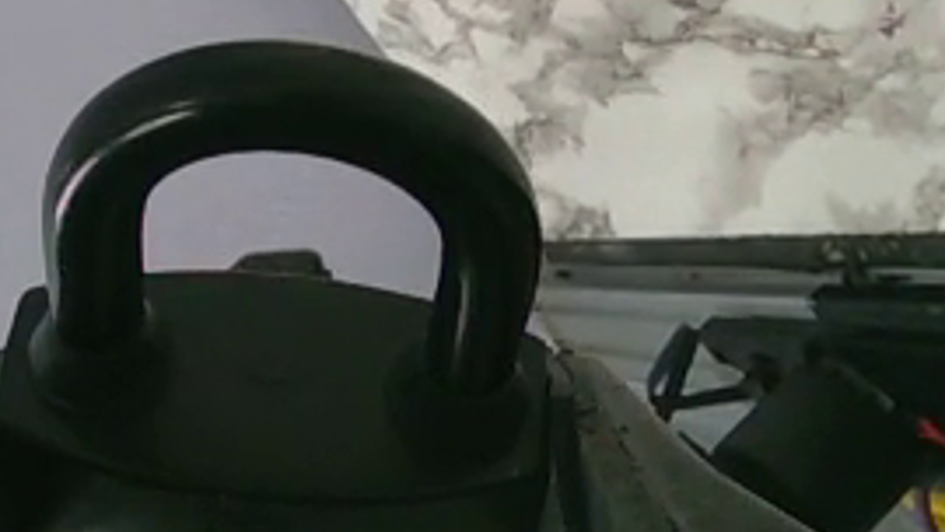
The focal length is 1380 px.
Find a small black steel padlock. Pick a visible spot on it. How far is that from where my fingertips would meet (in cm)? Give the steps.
Where the fingertips would meet: pixel (306, 389), depth ≈ 14.9 cm
Small black steel padlock: pixel (274, 470), depth ≈ 12.0 cm
Forward = object depth - fingertip depth = 12.0 - 14.9 = -2.9 cm
Right of the fingertips ≈ -0.2 cm
Down from the fingertips ≈ 0.3 cm
Straight-line distance = sqrt(forward^2 + right^2 + down^2) = sqrt((-2.9)^2 + (-0.2)^2 + 0.3^2) = 2.9 cm
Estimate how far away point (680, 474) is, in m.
0.106
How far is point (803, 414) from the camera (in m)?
0.514
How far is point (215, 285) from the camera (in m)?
0.138
